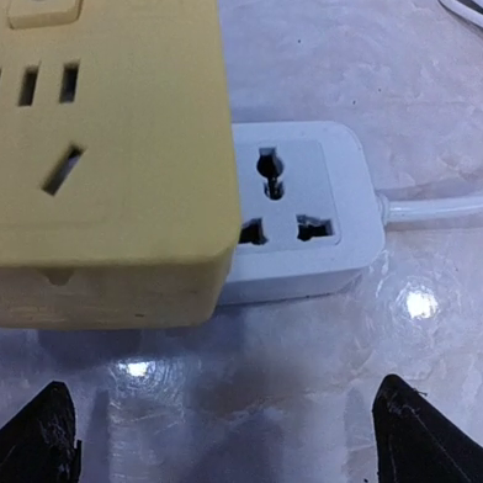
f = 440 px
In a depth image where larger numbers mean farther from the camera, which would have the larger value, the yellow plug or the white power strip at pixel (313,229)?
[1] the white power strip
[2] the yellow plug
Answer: [1]
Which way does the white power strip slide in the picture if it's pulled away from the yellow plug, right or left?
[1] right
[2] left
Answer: [1]
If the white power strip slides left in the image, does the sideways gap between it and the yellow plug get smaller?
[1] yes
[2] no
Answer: [1]
